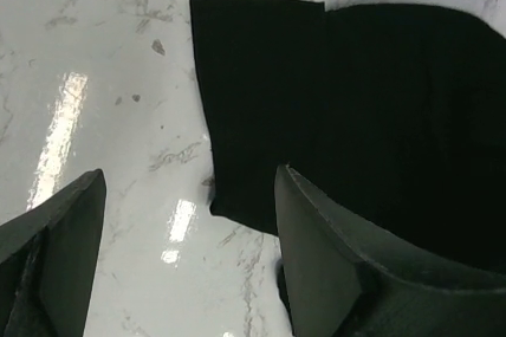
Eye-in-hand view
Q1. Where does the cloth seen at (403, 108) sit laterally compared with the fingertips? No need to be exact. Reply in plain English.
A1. Estimate: 0.18m to the right.

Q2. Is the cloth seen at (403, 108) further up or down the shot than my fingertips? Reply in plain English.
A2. The cloth seen at (403, 108) is further up in the shot.

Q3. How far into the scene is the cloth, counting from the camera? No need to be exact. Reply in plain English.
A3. Maybe 0.39m.

